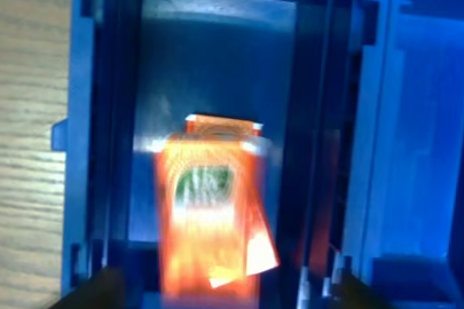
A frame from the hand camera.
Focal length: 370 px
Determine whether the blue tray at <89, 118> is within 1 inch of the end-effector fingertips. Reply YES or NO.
NO
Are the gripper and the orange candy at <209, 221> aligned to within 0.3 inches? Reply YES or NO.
NO
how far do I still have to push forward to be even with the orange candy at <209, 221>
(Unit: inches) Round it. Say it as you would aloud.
Two inches
